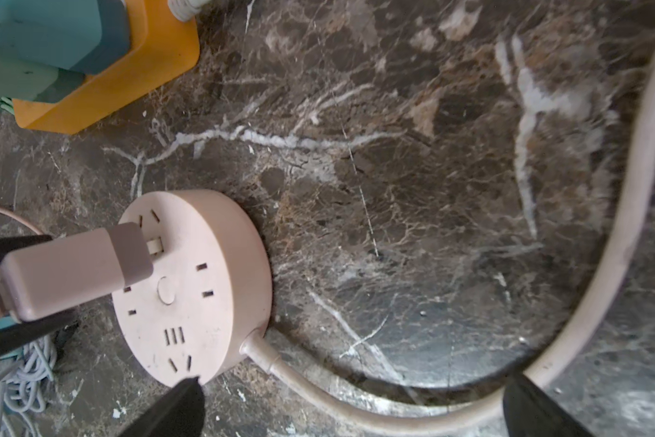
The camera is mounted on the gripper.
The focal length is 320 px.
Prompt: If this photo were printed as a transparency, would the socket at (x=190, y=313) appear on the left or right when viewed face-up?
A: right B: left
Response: B: left

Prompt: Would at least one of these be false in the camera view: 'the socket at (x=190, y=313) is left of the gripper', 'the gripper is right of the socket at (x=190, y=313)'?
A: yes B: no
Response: B: no

